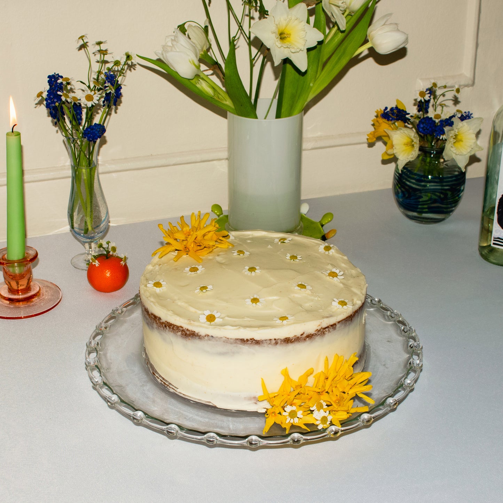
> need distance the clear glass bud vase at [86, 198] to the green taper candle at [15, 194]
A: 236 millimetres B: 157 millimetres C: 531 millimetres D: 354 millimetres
B
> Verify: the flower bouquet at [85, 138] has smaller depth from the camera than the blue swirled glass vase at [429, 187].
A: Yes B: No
A
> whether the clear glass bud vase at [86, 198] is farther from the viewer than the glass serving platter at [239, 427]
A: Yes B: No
A
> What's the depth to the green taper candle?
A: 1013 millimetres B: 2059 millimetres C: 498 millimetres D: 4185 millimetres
A
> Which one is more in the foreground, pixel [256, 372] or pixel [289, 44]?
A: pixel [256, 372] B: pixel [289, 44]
A
